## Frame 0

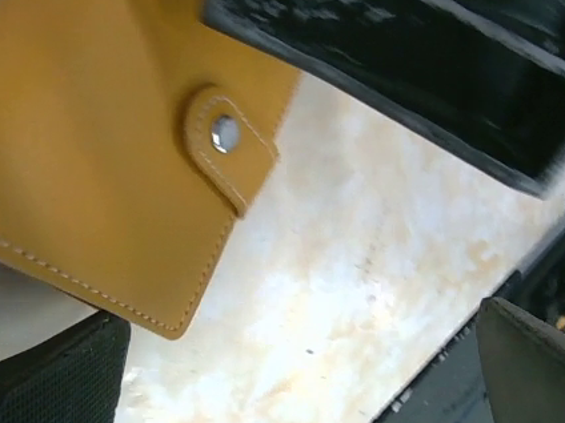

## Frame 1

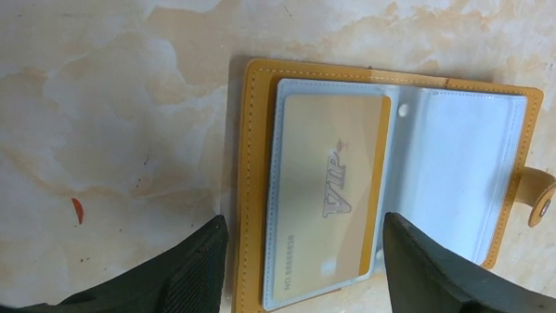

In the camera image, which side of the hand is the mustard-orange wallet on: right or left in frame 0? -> left
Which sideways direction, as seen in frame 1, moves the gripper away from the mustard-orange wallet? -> left
